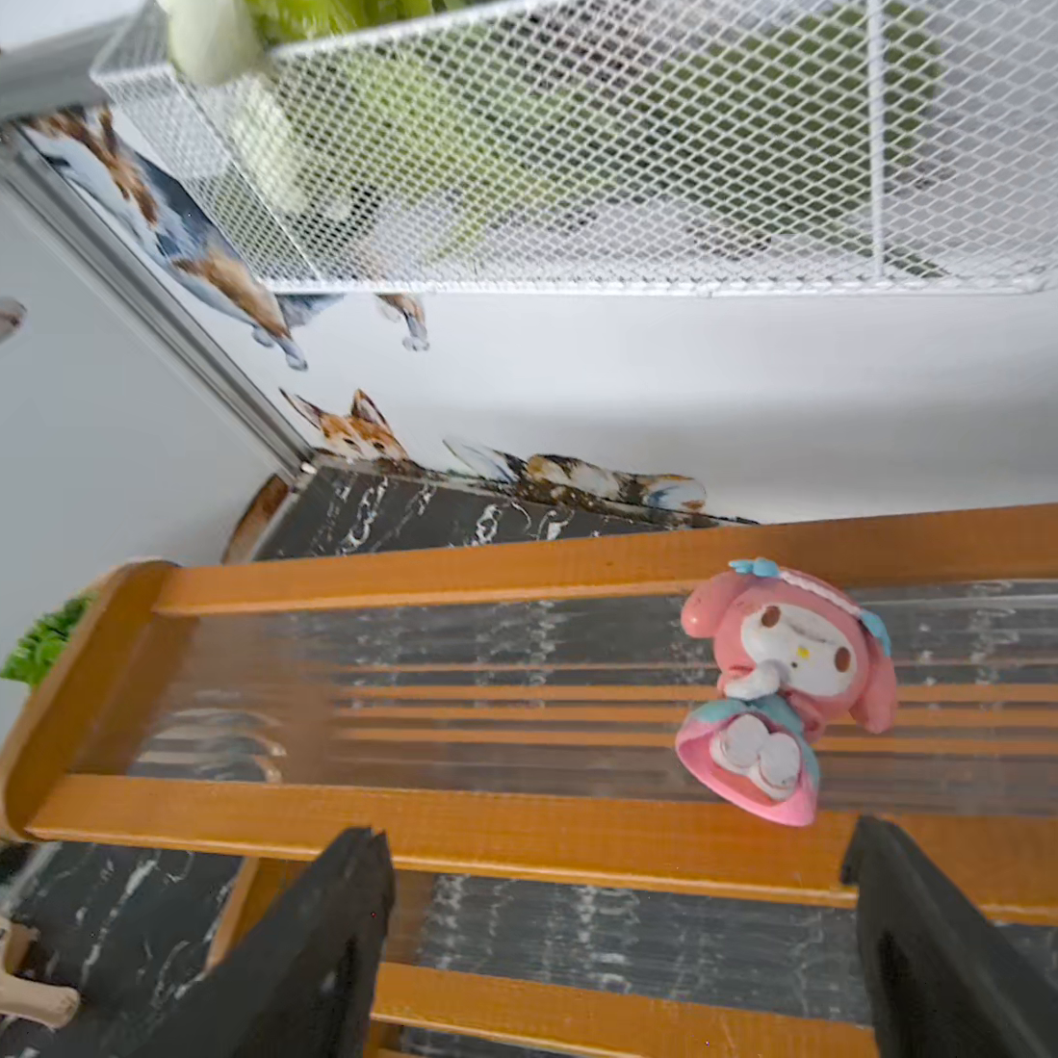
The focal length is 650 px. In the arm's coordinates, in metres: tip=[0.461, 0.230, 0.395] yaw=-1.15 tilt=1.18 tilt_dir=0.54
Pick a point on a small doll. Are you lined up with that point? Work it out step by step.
Small doll: pixel (798, 646)
Going straight down, the gripper lands at: (722, 947)
Offset right in the image ≈ 0.030 m
Offset up in the image ≈ 0.055 m
Image right, in the arm's axes = (cos(yaw), sin(yaw)) = (cos(-1.15), sin(-1.15)) = (0.408, -0.913)
Image up, in the arm's axes = (-sin(yaw), cos(yaw)) = (0.913, 0.408)
Move = offset right · image right + offset up · image up = 0.030 · (0.408, -0.913) + 0.055 · (0.913, 0.408) = (0.062, -0.005) m
Target = tip + move = (0.461, 0.230) + (0.062, -0.005) = (0.523, 0.225) m
Distance to move = √(0.062² + (-0.005)²) = 0.062 m
Lined up (within 0.02 m)? 0.062 ≥ 0.02, so no
